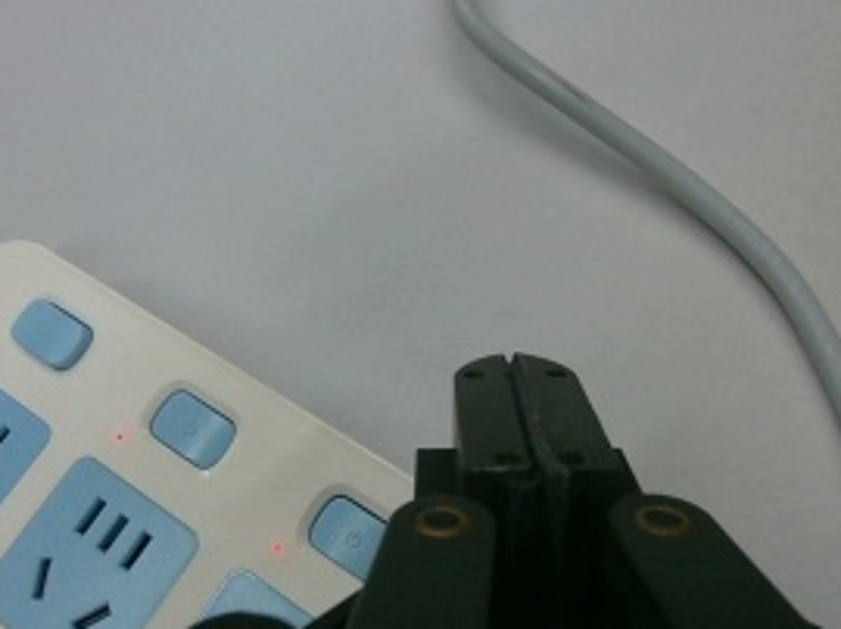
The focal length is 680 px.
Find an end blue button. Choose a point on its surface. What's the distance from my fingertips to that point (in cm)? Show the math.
Where the fingertips would meet: pixel (512, 409), depth ≈ 11.4 cm
End blue button: pixel (48, 331), depth ≈ 15.0 cm
Forward = object depth - fingertip depth = 15.0 - 11.4 = 3.6 cm
Right of the fingertips ≈ -10.0 cm
Down from the fingertips ≈ -1.5 cm
Distance = sqrt(forward^2 + right^2 + down^2) = sqrt(3.6^2 + (-10.0)^2 + (-1.5)^2) = 10.7 cm
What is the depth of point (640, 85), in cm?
19.3
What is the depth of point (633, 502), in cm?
7.5
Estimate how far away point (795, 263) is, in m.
0.170
